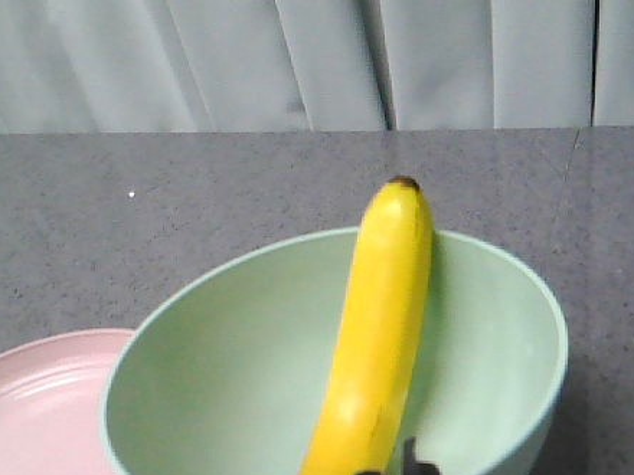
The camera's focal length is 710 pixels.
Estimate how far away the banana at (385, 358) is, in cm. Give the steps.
Actual size: about 3.9 cm
Endpoints: (336, 346), (413, 366)
Size in pixels = sqrt((413 - 336)^2 + (366 - 346)^2) = 80 px
Depth = focal length * actual size / size in pixels = 710 * 3.9 / 80 = 34.6 cm
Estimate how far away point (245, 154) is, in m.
0.73
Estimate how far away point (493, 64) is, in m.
0.66
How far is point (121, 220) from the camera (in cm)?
65.6
